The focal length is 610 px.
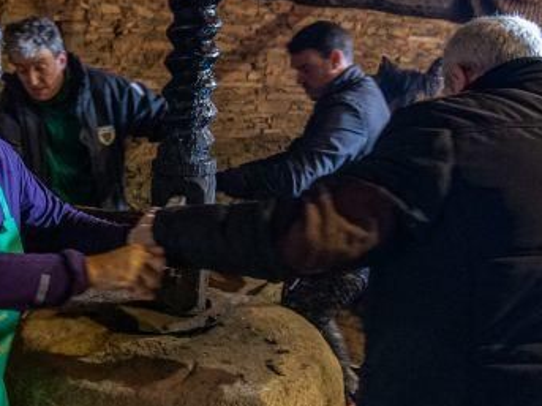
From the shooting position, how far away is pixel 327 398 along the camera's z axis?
1.90 meters

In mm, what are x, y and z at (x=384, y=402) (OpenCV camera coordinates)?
(284, 528, 1650)

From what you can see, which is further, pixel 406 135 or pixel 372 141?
pixel 372 141

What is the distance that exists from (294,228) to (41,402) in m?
0.88

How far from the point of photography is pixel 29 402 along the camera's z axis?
1676 millimetres

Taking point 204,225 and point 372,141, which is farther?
point 372,141

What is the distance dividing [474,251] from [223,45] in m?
6.31

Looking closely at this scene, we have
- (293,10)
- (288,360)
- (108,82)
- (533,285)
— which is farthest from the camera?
(293,10)

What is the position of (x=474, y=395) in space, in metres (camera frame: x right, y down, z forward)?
(0.47, 0.47, 1.55)

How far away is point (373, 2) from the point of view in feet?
15.8

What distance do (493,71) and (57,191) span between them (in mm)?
2410

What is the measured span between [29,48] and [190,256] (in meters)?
1.91

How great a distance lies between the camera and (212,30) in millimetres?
1953

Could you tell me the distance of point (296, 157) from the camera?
348cm

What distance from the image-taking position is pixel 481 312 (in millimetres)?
1547

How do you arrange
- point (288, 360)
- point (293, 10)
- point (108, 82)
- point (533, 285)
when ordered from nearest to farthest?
point (533, 285) → point (288, 360) → point (108, 82) → point (293, 10)

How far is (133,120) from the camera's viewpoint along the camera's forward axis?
348 cm

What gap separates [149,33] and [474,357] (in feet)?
20.1

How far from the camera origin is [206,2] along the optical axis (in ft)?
6.26

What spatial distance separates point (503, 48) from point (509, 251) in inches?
22.7

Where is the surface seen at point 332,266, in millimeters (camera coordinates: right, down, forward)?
(142, 164, 1584)

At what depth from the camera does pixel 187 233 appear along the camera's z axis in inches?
65.3

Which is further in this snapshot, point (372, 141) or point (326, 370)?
point (372, 141)
